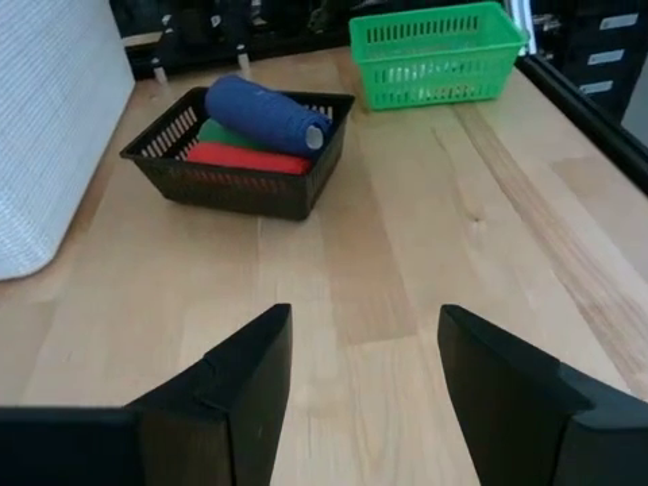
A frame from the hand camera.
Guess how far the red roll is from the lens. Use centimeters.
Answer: It's 33.4 centimeters away.
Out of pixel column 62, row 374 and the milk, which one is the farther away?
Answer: I can't spot any milk.
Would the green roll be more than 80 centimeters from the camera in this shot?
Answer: no
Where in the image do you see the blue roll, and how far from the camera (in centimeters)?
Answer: column 265, row 114, 32.4 centimeters
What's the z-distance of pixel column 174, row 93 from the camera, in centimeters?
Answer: I'd estimate 51.3 centimeters.
